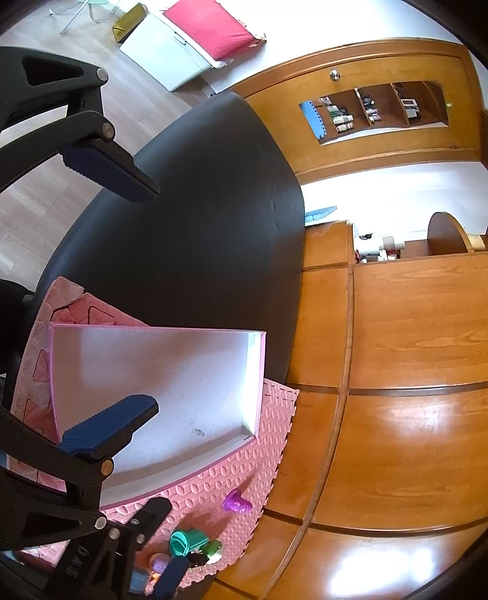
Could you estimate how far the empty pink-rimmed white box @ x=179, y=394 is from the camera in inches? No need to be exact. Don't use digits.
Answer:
Ten inches
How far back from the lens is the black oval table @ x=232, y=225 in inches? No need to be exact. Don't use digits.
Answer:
Seventeen inches
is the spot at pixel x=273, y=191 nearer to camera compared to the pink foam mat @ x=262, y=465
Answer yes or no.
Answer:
No
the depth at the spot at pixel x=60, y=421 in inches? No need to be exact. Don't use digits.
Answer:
Six inches
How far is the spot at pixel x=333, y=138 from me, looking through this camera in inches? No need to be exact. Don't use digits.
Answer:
Fifty-four inches
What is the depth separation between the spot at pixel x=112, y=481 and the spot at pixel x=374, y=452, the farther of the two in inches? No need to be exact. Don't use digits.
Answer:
Eight inches
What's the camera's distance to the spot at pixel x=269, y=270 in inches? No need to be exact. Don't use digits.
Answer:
Twenty-one inches
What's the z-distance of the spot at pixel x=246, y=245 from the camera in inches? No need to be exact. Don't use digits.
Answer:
Eighteen inches
